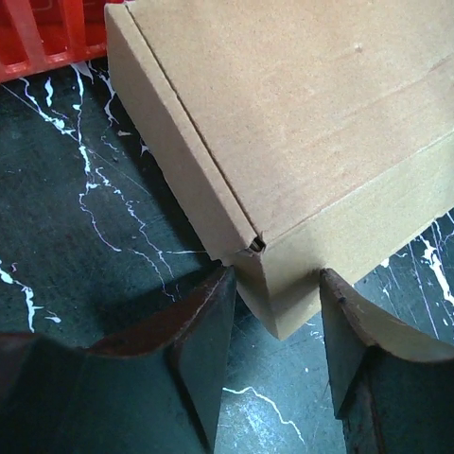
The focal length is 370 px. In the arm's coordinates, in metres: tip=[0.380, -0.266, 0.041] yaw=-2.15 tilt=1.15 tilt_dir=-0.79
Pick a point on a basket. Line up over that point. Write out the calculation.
Basket: pixel (26, 37)
Where the gripper would land: (275, 278)
Error right in the picture: about -0.095 m
Error up in the picture: about 0.070 m
Picture right, in the arm's axes = (cos(yaw), sin(yaw)) = (cos(-2.15), sin(-2.15)) = (-0.547, -0.837)
Picture up, in the arm's axes = (-sin(yaw), cos(yaw)) = (0.837, -0.547)
Move = error right * picture right + error up * picture up = -0.095 * (-0.547, -0.837) + 0.070 * (0.837, -0.547) = (0.111, 0.041) m
Goal = tip + move = (0.380, -0.266) + (0.111, 0.041) = (0.491, -0.225) m
Length of the move = sqrt(0.111^2 + 0.041^2) = 0.118 m
Lined up to begin with (within 0.02 m)? 0.118 >= 0.02, so no
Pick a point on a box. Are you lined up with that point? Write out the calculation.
Box: pixel (313, 130)
Where the gripper would land: (275, 278)
Error right in the picture: about 0.003 m
Error up in the picture: about 0.054 m
Picture right, in the arm's axes = (cos(yaw), sin(yaw)) = (cos(-2.15), sin(-2.15)) = (-0.547, -0.837)
Picture up, in the arm's axes = (-sin(yaw), cos(yaw)) = (0.837, -0.547)
Move = error right * picture right + error up * picture up = 0.003 * (-0.547, -0.837) + 0.054 * (0.837, -0.547) = (0.044, -0.032) m
Goal = tip + move = (0.380, -0.266) + (0.044, -0.032) = (0.424, -0.298) m
Length of the move = sqrt(0.044^2 + (-0.032)^2) = 0.054 m
Lined up (within 0.02 m)? 0.054 >= 0.02, so no
